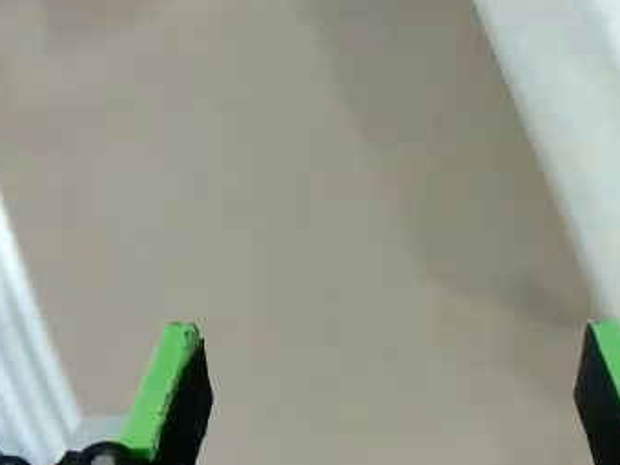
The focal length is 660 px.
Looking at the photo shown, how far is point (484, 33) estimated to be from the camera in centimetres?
34.1

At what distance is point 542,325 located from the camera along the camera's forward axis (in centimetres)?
33.9

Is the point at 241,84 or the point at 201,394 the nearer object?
the point at 201,394

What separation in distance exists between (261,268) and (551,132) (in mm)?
171

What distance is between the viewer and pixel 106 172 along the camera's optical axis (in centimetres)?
37.9

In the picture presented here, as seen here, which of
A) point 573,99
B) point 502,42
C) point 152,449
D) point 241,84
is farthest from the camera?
point 241,84

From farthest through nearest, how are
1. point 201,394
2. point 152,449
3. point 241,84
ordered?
point 241,84
point 201,394
point 152,449

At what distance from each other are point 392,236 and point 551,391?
0.122 metres

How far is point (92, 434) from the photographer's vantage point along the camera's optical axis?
10.9 centimetres

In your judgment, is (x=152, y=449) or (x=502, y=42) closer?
(x=152, y=449)

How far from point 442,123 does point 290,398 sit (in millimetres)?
173

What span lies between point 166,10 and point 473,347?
25.9 cm

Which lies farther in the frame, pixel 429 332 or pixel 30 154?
pixel 30 154

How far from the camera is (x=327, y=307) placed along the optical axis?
0.359 meters

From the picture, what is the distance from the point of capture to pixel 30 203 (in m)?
0.390

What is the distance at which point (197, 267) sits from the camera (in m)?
0.371

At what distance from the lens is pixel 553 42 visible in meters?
0.262

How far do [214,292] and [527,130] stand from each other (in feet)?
0.636

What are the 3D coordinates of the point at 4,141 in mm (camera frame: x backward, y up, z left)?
(-391, 54, 196)

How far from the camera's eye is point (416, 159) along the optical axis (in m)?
0.349

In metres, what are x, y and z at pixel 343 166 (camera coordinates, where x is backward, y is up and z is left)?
(-0.356, 0.035, -0.018)

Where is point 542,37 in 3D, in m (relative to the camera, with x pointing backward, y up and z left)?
(-0.272, 0.086, -0.102)

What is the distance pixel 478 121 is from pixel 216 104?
0.478 ft
